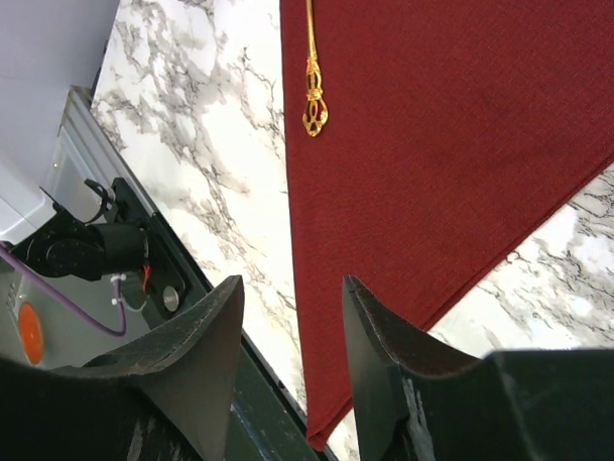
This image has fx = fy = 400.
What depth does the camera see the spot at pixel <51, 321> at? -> about 72.4 cm
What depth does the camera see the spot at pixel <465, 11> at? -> about 24.9 cm
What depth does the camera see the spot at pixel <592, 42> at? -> about 21.1 cm
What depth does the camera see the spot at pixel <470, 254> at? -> about 25.9 cm
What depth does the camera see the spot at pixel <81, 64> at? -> about 58.6 cm
